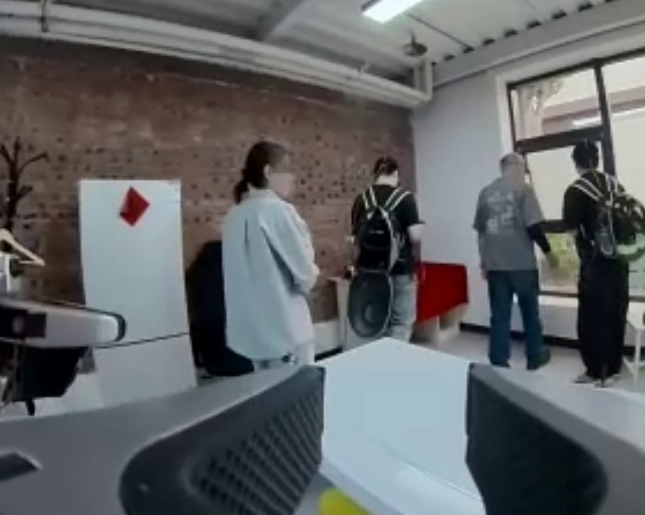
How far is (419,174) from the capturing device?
3.826m

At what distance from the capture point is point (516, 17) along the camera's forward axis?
7.179 ft

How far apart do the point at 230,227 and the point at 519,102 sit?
310.4cm

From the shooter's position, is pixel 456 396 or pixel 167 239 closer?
pixel 456 396

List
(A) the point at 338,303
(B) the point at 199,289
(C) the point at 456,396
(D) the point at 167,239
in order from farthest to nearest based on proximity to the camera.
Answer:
(A) the point at 338,303
(B) the point at 199,289
(D) the point at 167,239
(C) the point at 456,396

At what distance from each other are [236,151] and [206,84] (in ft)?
1.936

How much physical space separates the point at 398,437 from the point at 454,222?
348.1 centimetres

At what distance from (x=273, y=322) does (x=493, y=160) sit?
2.695m

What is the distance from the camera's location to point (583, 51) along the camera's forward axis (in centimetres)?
209.8

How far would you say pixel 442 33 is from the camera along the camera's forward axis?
2623 mm

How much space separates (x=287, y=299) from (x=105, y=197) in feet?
3.761

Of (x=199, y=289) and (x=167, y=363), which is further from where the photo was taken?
(x=199, y=289)

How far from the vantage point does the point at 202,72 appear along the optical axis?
2553 millimetres

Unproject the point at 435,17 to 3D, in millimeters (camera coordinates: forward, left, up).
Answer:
(2367, -876, 1999)

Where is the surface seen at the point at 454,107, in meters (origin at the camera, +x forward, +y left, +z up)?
(3.279, -1.364, 1.589)

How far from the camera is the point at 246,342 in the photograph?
147.1cm

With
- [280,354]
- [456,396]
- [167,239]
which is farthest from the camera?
[167,239]

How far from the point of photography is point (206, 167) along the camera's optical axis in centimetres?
266.6

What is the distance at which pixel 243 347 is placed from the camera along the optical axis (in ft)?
4.866

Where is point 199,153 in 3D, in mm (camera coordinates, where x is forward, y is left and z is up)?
(2628, 964, 772)

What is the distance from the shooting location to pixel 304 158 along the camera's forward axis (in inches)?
122.81

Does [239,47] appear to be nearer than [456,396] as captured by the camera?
No

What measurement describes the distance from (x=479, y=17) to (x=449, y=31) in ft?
1.124
